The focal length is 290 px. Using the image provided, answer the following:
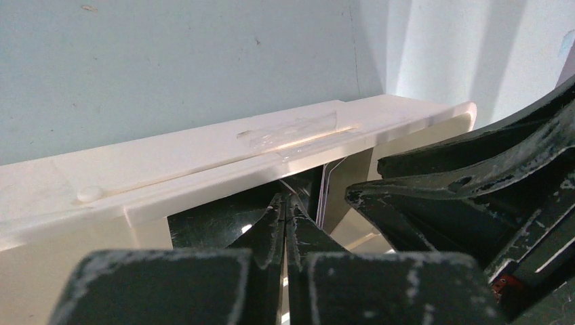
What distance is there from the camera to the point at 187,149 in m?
0.12

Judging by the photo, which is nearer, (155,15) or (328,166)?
(155,15)

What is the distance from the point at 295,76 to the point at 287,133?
44 millimetres

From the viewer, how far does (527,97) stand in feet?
1.34

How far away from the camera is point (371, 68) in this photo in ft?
0.66

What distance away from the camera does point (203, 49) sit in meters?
0.13

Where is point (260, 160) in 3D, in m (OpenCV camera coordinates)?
(-0.011, -0.001, 0.111)

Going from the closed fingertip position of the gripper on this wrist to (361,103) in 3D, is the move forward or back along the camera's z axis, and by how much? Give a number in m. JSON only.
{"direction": "forward", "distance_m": 0.044}

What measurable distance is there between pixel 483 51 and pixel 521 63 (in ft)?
0.36

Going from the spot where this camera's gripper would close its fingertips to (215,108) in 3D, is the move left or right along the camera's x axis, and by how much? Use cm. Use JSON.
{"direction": "left", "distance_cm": 3.6}

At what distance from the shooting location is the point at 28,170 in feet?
0.34

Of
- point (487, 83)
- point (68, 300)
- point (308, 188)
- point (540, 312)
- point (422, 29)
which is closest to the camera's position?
point (68, 300)

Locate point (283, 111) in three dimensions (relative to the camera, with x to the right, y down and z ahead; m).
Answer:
(-0.003, -0.030, 0.171)

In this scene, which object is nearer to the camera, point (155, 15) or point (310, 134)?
point (155, 15)

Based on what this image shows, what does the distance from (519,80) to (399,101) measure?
0.922ft

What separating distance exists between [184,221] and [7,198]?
0.224 feet

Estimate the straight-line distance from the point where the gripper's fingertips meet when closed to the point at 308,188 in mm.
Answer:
30

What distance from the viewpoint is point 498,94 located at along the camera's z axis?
34.4cm

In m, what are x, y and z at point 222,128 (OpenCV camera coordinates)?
(-0.033, -0.017, 0.145)

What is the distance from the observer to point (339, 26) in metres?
0.17

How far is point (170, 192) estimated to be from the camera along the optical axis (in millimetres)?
90

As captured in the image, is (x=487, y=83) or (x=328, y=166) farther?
(x=487, y=83)

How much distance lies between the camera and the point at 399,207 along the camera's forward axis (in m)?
0.14

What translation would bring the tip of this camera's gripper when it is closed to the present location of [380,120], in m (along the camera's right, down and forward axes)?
(0.050, -0.042, 0.005)

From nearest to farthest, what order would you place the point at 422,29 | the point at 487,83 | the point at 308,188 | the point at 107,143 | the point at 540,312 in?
the point at 540,312 < the point at 107,143 < the point at 308,188 < the point at 422,29 < the point at 487,83

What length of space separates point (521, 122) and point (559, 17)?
14.39 inches
